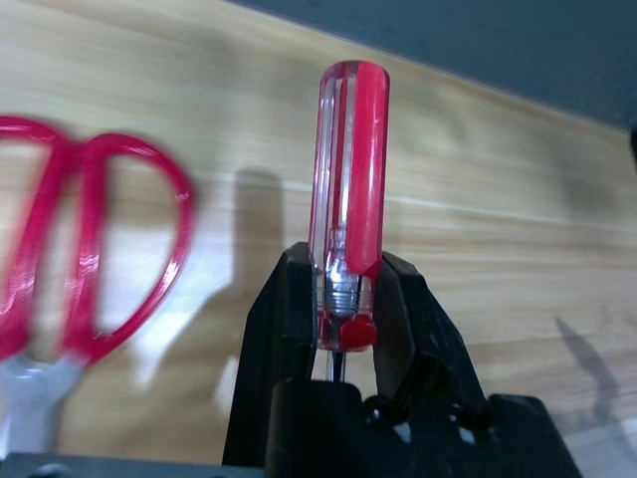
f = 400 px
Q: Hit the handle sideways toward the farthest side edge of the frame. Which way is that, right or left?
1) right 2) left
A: 1
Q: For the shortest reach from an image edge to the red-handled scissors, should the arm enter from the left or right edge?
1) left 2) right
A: 1
